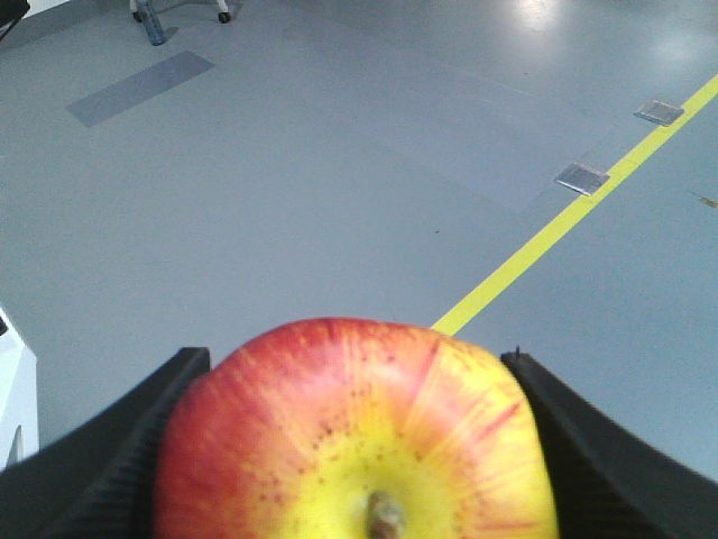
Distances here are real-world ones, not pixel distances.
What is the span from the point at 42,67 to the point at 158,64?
2.002ft

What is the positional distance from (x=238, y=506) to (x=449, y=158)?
1.823 meters

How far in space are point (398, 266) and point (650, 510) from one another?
4.822 ft

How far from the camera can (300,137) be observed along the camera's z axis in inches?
80.17

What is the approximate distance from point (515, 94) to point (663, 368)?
1183mm

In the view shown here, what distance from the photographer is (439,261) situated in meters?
1.532

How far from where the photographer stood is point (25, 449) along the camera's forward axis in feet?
1.587

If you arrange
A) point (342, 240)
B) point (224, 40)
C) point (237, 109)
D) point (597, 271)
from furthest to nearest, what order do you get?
point (224, 40) → point (237, 109) → point (342, 240) → point (597, 271)

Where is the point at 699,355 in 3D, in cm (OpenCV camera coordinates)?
(76.1, 23.4, 125.0)

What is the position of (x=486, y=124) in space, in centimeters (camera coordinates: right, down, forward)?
(44.8, -44.6, 195.6)

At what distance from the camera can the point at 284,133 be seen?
2065mm

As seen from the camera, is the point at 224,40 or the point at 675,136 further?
the point at 224,40

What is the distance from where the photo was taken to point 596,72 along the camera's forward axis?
210.6 cm

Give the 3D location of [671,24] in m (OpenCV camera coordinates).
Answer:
(1.284, -0.933, 2.298)

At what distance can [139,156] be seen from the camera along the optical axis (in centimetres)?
206.6

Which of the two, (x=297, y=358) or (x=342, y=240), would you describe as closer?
(x=297, y=358)

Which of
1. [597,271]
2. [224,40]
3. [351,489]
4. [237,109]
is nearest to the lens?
[351,489]

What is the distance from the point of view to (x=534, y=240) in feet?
5.071

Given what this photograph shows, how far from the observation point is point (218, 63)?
2.508 meters

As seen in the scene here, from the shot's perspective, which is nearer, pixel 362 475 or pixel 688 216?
pixel 362 475

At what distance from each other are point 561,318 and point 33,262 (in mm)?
1553

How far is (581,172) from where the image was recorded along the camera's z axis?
1722 mm

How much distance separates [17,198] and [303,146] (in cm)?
102.6
